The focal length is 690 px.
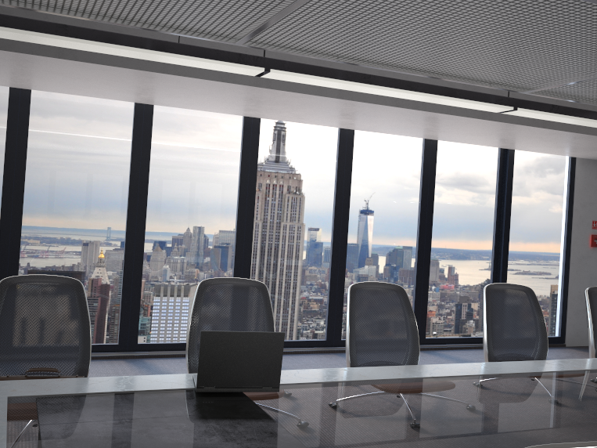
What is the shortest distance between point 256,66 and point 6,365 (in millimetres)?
2260

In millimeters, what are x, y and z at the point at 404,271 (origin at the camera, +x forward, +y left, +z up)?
(8359, -1289, -573)

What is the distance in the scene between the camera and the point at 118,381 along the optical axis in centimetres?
318

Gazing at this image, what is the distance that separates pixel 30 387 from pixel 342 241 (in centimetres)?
528

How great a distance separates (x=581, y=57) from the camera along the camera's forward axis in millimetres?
2948

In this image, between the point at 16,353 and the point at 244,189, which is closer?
the point at 16,353

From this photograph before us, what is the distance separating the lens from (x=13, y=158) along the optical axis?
264 inches

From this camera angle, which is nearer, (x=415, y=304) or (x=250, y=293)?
(x=250, y=293)

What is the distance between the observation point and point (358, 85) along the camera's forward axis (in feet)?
15.4

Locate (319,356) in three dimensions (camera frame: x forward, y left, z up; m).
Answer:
(7.68, -0.24, -1.46)

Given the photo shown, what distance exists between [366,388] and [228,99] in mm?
3658

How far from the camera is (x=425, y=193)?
841 centimetres

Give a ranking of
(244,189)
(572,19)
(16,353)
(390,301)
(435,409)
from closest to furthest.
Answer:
(572,19), (435,409), (16,353), (390,301), (244,189)

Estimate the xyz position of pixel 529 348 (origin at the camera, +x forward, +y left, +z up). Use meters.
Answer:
(4.62, -1.56, -0.84)

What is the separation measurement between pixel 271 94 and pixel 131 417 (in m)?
3.66

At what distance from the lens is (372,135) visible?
813cm

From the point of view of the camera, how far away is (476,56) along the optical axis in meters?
3.08

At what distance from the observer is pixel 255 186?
760cm

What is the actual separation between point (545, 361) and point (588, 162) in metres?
5.88

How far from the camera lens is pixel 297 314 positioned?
25.8ft

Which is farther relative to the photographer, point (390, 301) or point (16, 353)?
point (390, 301)

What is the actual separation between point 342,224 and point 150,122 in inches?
95.4

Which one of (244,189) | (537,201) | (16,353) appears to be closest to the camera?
(16,353)
